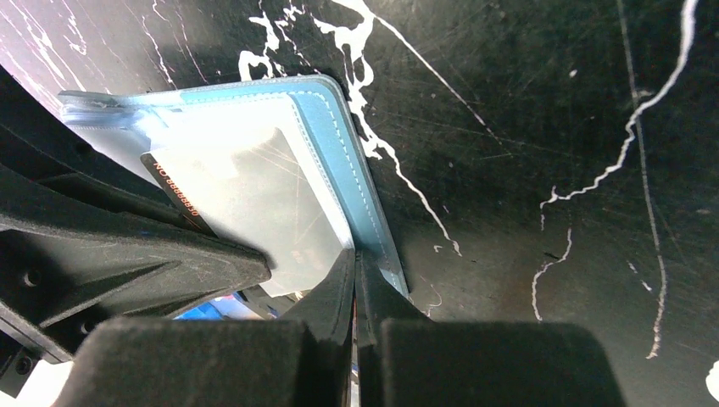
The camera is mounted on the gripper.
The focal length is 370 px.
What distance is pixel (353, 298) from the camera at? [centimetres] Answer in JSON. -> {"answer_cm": 9.9}
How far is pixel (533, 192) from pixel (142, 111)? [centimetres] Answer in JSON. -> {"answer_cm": 14.0}
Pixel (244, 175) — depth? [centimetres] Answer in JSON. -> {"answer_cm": 12.7}
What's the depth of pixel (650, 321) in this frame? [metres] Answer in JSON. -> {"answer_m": 0.088}
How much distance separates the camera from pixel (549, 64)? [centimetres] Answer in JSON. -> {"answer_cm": 6.1}
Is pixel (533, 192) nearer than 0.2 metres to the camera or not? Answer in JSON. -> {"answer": true}
